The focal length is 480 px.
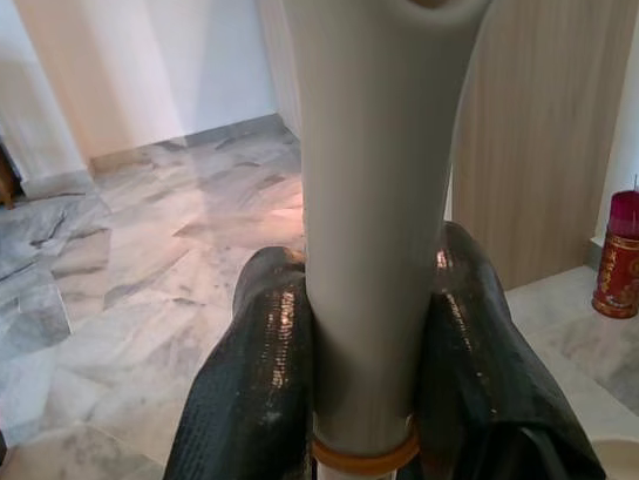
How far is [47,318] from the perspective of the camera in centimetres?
148.3

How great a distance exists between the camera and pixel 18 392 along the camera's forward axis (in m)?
1.22

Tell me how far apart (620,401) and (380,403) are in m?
1.08

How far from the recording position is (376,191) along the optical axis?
0.202 feet

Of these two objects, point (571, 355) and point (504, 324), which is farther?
point (571, 355)

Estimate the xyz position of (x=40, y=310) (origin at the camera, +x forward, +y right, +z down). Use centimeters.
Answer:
(152.7, -88.9, 22.4)

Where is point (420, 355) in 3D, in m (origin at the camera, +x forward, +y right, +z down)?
(0.076, 0.016, 0.018)

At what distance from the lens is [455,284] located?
0.07 m

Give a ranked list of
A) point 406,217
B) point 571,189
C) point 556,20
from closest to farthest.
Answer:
point 406,217, point 556,20, point 571,189

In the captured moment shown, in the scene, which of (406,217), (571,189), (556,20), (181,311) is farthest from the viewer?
(181,311)

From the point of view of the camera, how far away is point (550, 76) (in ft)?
3.24

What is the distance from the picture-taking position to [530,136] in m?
1.05

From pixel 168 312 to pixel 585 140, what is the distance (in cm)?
118.9

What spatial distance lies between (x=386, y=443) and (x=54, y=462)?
3.885 ft

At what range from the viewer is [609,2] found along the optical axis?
949 mm

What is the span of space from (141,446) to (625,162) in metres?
1.27

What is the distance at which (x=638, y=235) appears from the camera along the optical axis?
1011mm

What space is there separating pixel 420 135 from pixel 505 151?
1078mm

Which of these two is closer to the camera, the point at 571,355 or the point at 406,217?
the point at 406,217

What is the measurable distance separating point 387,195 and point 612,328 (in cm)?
125.6

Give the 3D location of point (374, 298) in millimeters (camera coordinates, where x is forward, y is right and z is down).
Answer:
(68, 8, 8)

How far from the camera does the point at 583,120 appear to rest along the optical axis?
106.9 centimetres

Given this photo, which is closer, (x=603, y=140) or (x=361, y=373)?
(x=361, y=373)
